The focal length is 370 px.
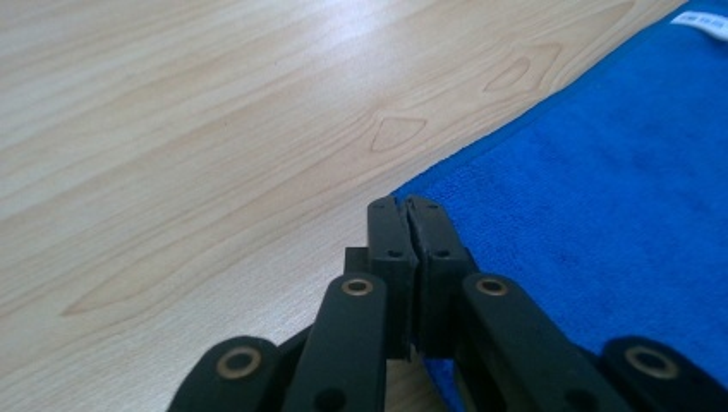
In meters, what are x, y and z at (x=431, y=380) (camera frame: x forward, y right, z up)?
(0.112, 0.020, -0.052)

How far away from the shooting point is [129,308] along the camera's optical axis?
0.13 m

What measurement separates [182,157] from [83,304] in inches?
2.55

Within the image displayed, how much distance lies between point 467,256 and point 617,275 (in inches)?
3.23

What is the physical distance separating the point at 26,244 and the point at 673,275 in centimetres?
23.1

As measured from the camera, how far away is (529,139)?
0.17 meters

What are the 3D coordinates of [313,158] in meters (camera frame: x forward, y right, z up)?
(0.159, -0.022, 0.020)

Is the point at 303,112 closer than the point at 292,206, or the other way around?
the point at 292,206

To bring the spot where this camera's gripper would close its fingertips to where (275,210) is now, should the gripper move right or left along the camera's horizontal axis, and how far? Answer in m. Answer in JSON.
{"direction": "left", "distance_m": 0.045}

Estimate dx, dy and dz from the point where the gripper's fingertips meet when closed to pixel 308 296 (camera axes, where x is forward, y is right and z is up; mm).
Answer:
(19, -30, -25)

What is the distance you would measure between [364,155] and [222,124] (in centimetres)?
6.5

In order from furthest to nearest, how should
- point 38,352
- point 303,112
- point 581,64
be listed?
point 581,64
point 303,112
point 38,352

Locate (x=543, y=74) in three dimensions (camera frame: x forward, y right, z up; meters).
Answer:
(0.193, 0.093, 0.068)

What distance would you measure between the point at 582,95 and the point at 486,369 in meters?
0.17

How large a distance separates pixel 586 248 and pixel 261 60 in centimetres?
16.5

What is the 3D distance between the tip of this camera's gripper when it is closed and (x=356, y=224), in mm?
36

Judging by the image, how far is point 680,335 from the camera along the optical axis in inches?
4.48

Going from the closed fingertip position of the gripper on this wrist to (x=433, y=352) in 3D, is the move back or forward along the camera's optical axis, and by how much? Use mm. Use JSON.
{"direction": "back", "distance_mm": 33}

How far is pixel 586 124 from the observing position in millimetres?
175

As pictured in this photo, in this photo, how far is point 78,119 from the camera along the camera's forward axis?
161mm

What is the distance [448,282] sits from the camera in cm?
7.8

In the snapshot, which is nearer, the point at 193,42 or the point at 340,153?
the point at 340,153

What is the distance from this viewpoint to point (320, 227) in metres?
0.14

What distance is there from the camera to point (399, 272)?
79 millimetres

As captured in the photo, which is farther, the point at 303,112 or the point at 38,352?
the point at 303,112

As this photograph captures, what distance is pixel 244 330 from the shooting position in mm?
126

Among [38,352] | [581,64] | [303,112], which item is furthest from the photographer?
[581,64]
